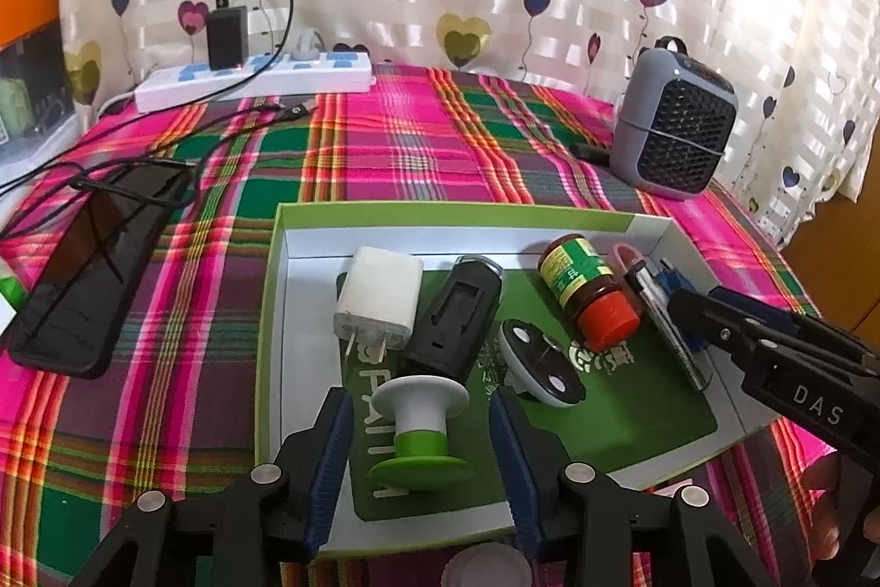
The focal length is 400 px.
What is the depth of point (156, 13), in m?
0.31
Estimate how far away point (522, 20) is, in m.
0.40
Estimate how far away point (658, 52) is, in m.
0.23
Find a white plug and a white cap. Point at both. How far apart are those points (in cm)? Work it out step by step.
White plug: pixel (377, 303), depth ≈ 16.0 cm
White cap: pixel (488, 579), depth ≈ 9.9 cm
Offset in the image plane ≈ 9.3 cm
Depth offset = 16.0 − 9.9 = 6.1 cm
Distance = √(offset in the image plane² + depth offset²) = √(9.3² + 6.1²) = 11.1 cm
